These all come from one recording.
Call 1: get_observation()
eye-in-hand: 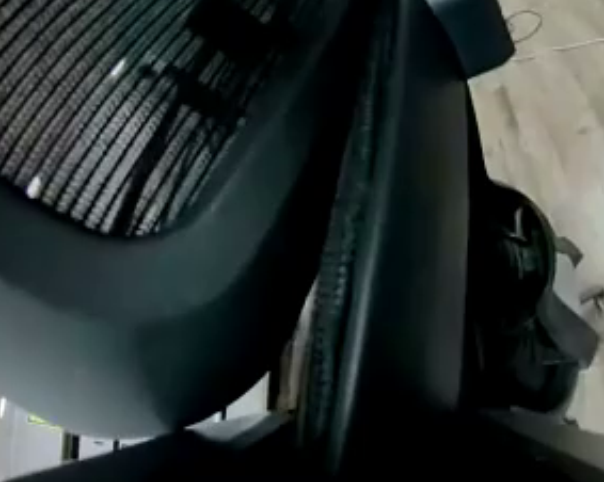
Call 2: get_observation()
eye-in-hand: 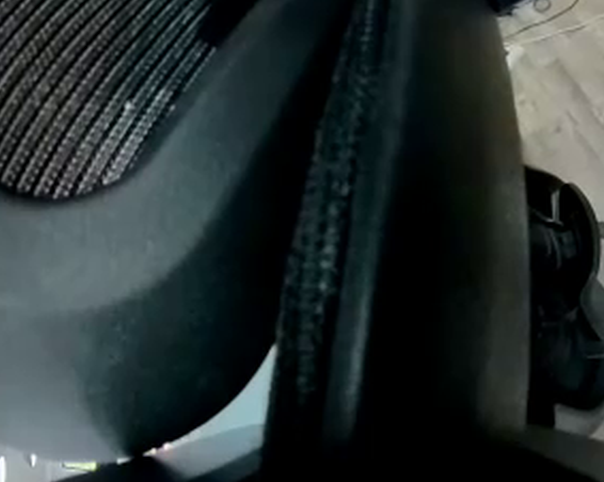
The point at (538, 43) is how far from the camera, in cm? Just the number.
107.0

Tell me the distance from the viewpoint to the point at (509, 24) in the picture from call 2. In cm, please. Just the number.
125.8

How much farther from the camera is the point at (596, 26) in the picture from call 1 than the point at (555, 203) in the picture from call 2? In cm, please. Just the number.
60.7

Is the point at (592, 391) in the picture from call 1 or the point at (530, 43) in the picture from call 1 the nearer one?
point at (592, 391) in the picture from call 1

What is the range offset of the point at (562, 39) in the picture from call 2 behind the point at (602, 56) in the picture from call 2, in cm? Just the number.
17.7

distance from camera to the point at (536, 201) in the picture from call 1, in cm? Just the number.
91.4

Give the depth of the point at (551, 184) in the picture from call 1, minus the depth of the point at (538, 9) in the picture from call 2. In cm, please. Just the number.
-22.3

